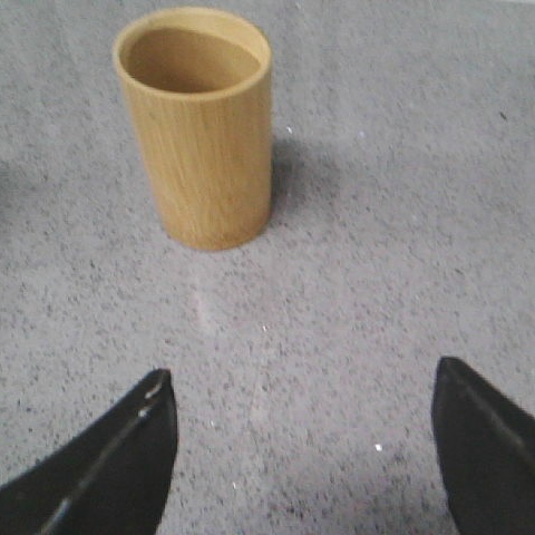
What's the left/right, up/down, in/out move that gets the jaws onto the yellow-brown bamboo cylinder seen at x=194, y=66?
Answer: 0.067 metres to the left, 0.061 metres up, 0.242 metres forward
